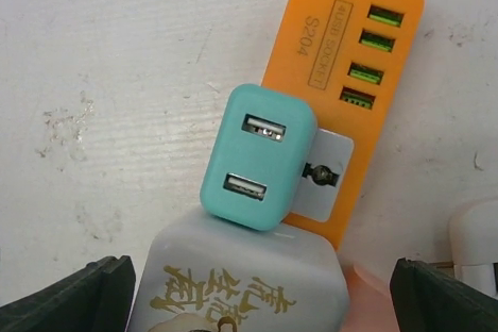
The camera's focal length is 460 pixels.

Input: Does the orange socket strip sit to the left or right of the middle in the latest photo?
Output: right
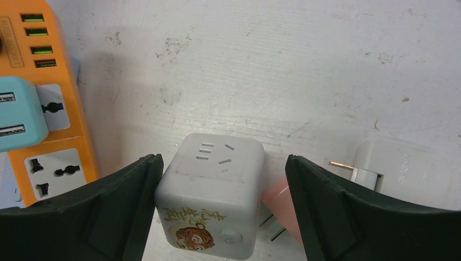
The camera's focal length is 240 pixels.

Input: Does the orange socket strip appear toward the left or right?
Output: left
